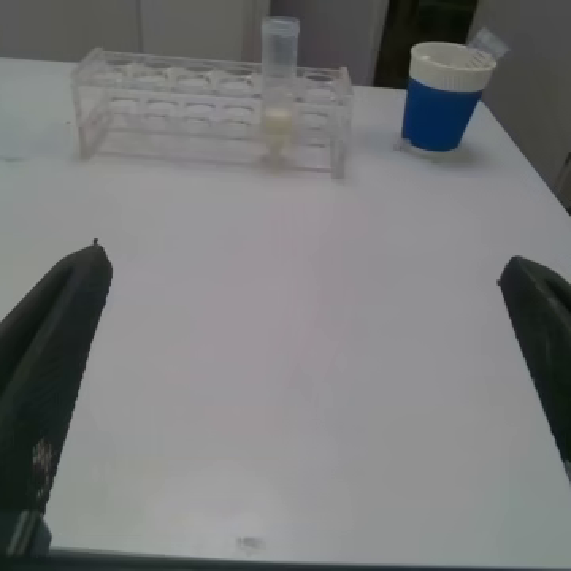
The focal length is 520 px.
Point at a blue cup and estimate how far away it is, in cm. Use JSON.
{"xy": [451, 65], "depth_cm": 48.7}
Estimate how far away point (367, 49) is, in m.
1.163
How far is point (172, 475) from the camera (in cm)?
24.3
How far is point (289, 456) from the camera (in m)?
0.254
